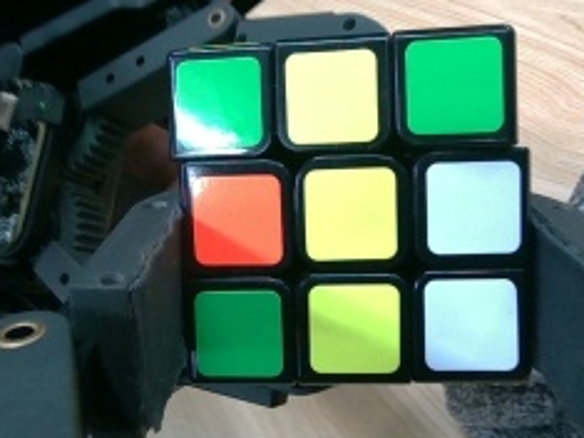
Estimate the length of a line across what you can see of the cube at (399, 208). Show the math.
True size ≈ 5.5 cm
Edges: (184, 222), (527, 200)
Size in pixels = sqrt((527 - 184)^2 + (222 - 200)^2) = 344 px
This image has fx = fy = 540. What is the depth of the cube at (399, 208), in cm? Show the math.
Depth = focal length * true size / size in pixels = 540 * 5.5 / 344 = 8.6 cm
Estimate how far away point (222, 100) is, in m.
0.085
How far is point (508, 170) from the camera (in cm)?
8.6
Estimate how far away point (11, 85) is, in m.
0.149
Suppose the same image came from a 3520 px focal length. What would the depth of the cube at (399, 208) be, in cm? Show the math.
Depth = focal length * true size / size in pixels = 3520 * 5.5 / 344 = 56.3 cm
